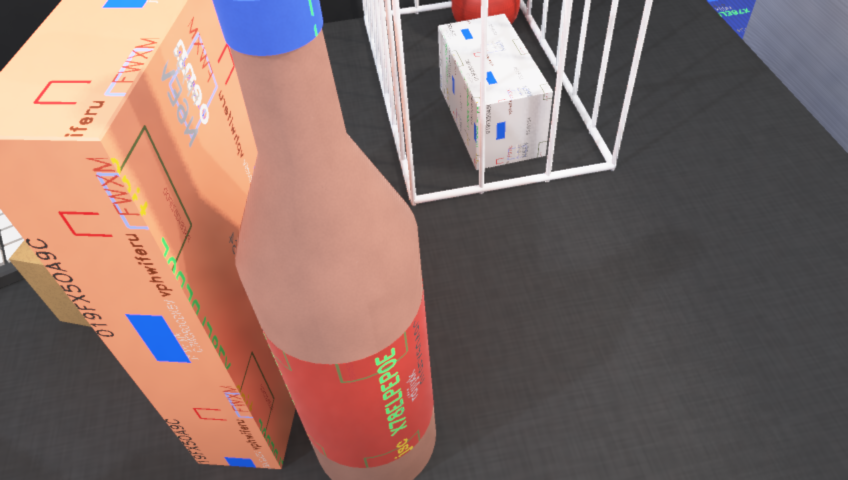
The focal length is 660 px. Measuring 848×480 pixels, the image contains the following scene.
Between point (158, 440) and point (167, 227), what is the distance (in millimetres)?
226

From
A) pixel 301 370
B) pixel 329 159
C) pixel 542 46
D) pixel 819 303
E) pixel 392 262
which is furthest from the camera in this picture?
pixel 542 46

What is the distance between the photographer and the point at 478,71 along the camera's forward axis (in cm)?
54.3

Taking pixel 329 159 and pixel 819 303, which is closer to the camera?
pixel 329 159

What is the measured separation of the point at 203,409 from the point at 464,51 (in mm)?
363

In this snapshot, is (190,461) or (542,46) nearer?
(190,461)

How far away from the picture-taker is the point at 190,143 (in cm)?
26.7

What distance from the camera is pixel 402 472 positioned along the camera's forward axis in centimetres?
37.7

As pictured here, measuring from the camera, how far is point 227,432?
36.7cm

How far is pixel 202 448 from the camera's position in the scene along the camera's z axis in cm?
38.8

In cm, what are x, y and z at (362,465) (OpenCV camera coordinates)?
(-3.3, 12.2, 35.6)

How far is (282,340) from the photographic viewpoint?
10.71 inches

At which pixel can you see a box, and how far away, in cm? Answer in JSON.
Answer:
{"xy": [506, 91], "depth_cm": 52.3}

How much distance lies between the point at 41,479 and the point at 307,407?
210mm

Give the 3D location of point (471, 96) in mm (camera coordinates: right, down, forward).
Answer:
(38, -114, 524)

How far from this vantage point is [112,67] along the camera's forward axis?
0.756 ft

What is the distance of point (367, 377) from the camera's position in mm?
289

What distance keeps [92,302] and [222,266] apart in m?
0.055
